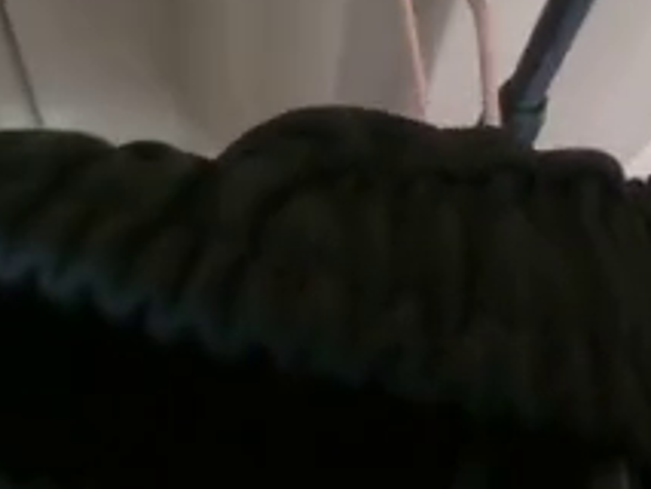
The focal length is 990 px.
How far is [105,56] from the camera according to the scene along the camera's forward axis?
109.0cm

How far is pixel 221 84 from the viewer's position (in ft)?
3.428

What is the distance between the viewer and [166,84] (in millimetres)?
1155

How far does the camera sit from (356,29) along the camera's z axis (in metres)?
0.985

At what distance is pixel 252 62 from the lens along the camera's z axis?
1.013 metres

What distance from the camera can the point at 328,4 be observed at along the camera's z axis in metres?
0.971
